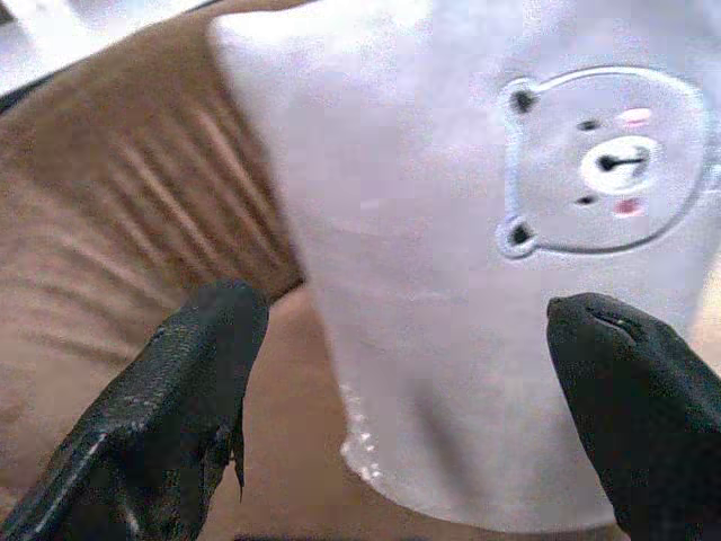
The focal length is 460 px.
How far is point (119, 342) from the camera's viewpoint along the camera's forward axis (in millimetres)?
552

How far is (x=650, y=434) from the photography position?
0.07m

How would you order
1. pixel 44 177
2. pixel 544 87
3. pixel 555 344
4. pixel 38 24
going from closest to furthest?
pixel 555 344 < pixel 544 87 < pixel 44 177 < pixel 38 24

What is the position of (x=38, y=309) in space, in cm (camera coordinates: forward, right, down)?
(49.2, -35.4, 4.4)

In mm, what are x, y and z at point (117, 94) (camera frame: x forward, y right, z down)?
(573, -313, -219)

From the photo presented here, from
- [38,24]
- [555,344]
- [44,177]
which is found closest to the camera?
[555,344]

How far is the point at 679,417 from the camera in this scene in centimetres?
6.6

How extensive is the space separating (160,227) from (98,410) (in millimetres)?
587

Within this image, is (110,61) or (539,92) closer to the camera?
(539,92)

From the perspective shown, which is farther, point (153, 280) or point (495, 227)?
point (153, 280)

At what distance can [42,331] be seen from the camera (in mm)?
486

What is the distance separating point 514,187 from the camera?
21.4 cm

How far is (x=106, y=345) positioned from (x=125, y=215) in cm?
16.0

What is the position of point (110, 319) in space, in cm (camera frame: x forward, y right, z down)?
(54.9, -30.8, 6.1)

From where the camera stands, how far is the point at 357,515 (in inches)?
18.14

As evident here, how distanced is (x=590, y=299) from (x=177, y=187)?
594 mm

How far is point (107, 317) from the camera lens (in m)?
0.55

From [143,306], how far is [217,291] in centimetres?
56.2

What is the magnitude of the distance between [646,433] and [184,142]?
62.6 cm

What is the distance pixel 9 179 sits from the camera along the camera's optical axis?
52.1 cm

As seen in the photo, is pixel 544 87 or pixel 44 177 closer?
pixel 544 87

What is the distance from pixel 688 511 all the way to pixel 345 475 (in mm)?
467

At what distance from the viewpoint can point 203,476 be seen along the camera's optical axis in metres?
0.07
